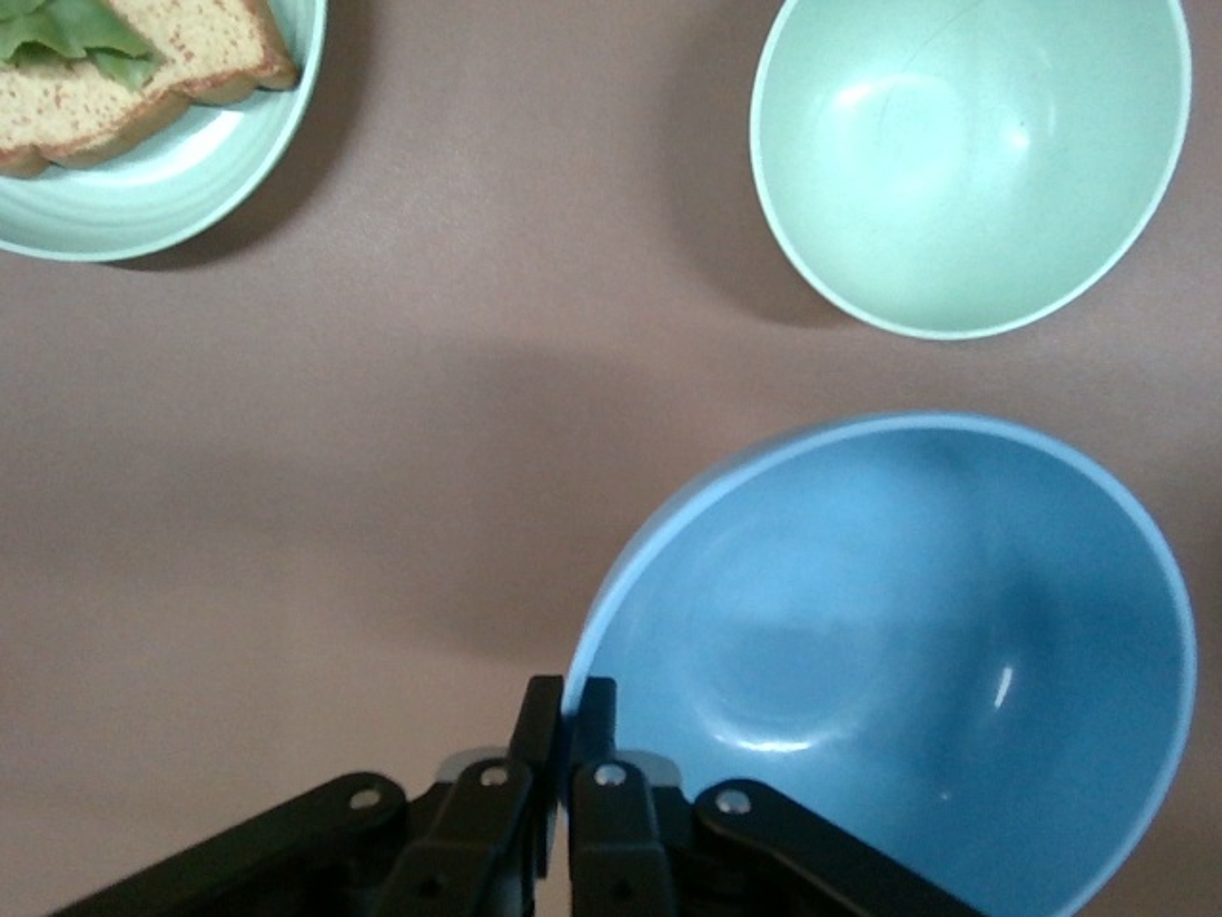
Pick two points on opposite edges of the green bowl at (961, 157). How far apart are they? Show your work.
Actual size ~ 13.1 cm
Edge pixels: (753, 170), (1173, 170)
Apparent size = 1173 - 753 = 420 px
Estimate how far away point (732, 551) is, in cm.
18.4
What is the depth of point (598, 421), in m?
0.310
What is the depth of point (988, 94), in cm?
26.9
